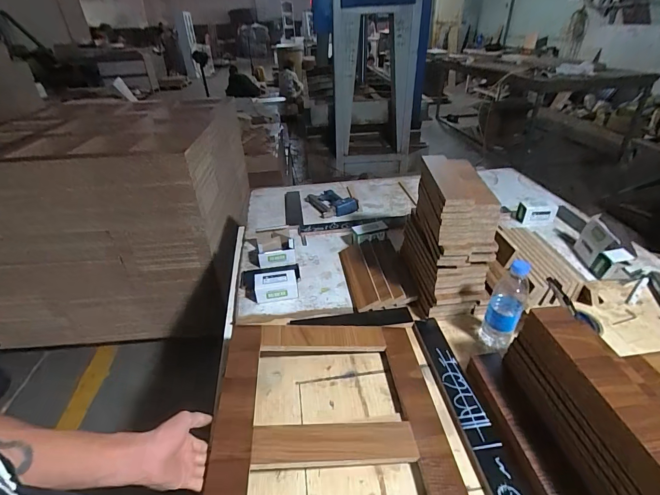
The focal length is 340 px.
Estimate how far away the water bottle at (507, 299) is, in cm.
73.7
